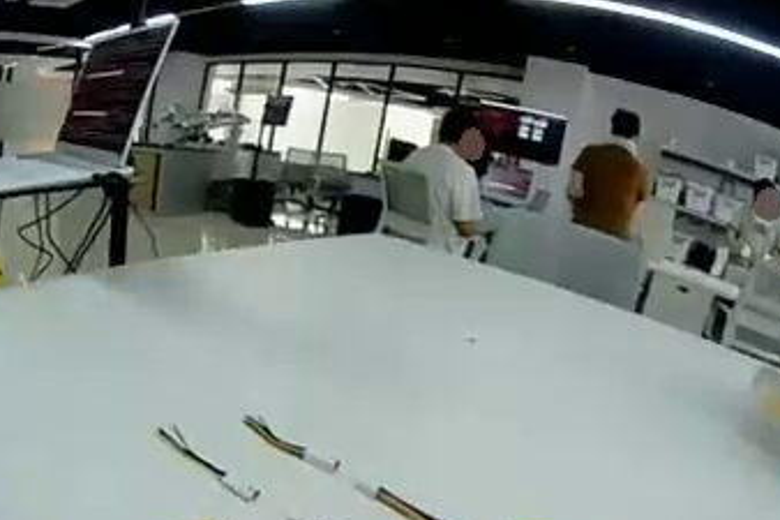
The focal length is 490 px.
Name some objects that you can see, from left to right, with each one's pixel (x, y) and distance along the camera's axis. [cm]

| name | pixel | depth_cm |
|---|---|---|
| computer monitor | [116, 77] | 68.9 |
| white office chair | [407, 211] | 257.1 |
| computer monitor | [515, 183] | 317.4 |
| computer monitor | [531, 135] | 305.2 |
| white office chair | [582, 260] | 120.8 |
| white office chair | [684, 306] | 239.7 |

